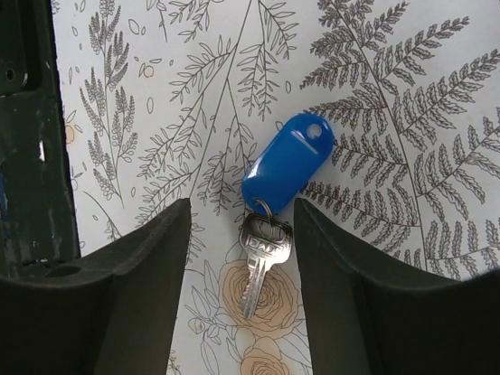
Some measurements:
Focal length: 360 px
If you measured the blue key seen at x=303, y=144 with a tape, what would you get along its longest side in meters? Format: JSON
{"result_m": 0.049}
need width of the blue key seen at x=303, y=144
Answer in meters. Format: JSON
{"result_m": 0.022}
